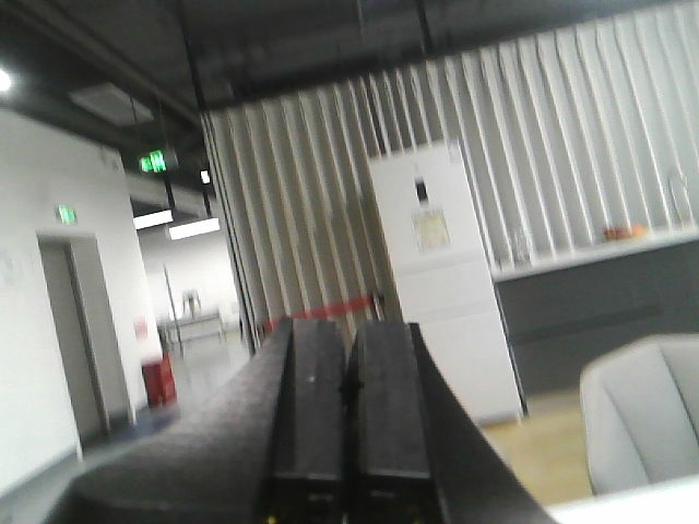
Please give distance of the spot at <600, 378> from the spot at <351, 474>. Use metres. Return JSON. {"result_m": 1.157}
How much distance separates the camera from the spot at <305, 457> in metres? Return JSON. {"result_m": 0.074}
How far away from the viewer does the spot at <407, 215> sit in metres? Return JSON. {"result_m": 3.309}
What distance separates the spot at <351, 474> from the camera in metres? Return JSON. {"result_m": 0.073}
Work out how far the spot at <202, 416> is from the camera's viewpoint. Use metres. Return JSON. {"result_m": 0.077}
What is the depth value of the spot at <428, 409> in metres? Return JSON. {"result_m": 0.084}
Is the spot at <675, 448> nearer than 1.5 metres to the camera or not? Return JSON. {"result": true}
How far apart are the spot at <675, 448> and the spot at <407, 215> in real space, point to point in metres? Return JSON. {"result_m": 2.359}
